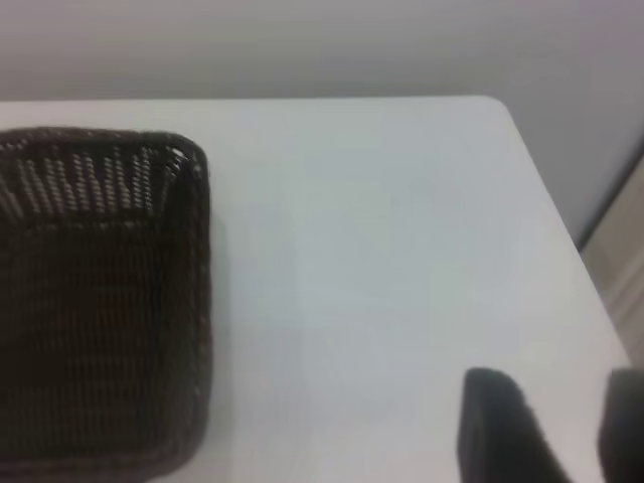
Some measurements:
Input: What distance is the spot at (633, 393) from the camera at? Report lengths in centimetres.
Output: 11.8 cm
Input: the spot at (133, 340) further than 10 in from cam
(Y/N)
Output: Y
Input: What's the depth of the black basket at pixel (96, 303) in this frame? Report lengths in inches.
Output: 19.6 in
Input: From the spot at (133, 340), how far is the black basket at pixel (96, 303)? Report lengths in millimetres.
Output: 48 mm
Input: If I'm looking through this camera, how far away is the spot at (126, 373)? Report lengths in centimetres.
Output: 46.3 cm
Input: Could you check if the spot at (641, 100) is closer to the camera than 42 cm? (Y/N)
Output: N
